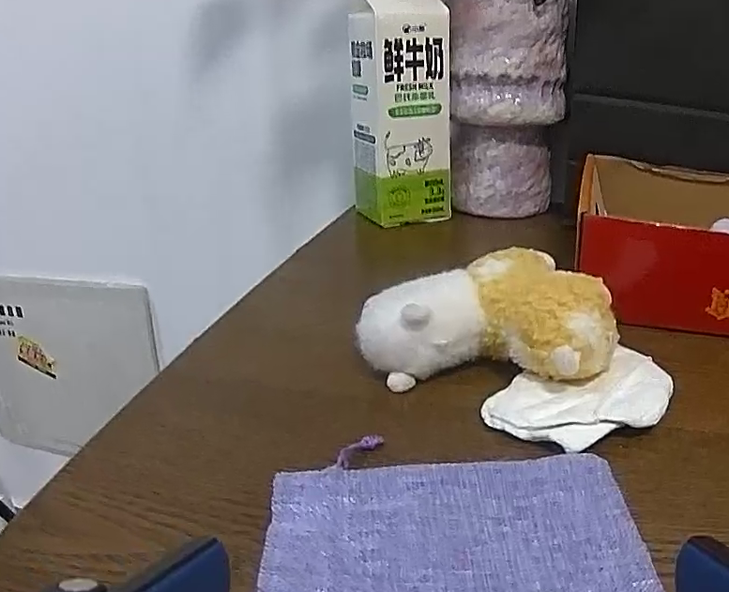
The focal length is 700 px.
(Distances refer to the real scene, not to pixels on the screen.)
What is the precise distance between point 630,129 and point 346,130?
1.094ft

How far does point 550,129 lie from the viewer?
2.112 ft

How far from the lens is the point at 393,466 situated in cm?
28.7

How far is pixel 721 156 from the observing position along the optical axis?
1.877ft

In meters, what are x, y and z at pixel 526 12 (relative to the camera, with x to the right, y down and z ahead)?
(0.138, -0.257, 0.580)

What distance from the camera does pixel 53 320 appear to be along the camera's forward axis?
1.040 metres

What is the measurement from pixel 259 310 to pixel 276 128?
41.7cm

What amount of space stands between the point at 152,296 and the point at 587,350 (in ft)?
2.529

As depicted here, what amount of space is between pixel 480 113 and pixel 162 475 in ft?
1.469

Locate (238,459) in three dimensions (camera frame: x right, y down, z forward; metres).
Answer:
(-0.058, 0.073, 0.311)

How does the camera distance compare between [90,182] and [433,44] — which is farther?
[90,182]

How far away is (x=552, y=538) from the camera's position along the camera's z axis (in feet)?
0.798

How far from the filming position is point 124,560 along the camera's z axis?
0.248 meters

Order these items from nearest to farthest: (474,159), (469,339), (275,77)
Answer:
(469,339) < (474,159) < (275,77)

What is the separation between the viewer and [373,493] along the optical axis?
27.0 centimetres

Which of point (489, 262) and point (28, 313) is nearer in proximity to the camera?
point (489, 262)

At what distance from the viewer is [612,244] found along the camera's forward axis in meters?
0.410

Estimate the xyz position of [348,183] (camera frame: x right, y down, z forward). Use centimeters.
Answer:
(-2.0, -13.3, 82.4)

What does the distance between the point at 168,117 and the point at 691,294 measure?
689 mm

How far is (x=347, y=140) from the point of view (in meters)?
0.805

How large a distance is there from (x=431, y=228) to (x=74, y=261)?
614 millimetres

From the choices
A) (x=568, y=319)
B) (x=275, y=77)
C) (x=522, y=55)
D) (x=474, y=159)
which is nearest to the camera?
(x=568, y=319)

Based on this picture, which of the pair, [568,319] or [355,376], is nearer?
[568,319]
